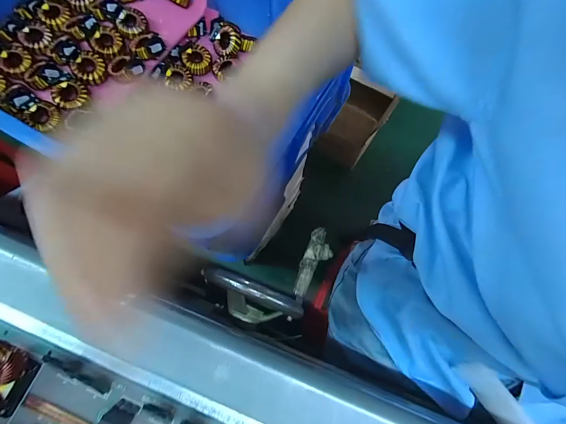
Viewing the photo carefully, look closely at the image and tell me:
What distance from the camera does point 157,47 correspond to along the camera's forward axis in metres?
0.49

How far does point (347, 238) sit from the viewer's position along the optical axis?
1073 mm

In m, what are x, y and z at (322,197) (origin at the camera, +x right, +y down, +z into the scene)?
(0.143, -0.054, 1.071)

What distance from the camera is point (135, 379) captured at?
0.627ft

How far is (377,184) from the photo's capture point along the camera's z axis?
106.0 centimetres

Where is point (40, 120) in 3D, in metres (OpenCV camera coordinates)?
(-0.370, -0.139, 0.453)

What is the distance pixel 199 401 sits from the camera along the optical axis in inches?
7.36

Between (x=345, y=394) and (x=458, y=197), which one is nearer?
(x=345, y=394)

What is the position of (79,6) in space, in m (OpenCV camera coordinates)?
(-0.363, -0.367, 0.528)

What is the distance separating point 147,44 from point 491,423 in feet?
2.25

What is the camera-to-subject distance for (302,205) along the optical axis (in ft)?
3.50

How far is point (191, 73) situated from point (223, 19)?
15.7cm

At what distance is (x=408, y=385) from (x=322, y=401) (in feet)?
0.66

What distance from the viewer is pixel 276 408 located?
7.21 inches

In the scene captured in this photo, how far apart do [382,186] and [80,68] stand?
90.6 centimetres

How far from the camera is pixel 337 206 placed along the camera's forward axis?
1.08m

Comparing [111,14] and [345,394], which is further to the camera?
[111,14]

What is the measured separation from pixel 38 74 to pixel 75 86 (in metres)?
0.06

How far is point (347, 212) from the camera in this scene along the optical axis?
3.548 feet

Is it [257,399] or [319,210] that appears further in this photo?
[319,210]

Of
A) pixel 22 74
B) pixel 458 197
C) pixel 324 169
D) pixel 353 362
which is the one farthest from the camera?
pixel 324 169

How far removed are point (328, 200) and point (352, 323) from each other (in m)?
0.74

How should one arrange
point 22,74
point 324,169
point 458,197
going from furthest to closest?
point 324,169 > point 22,74 > point 458,197
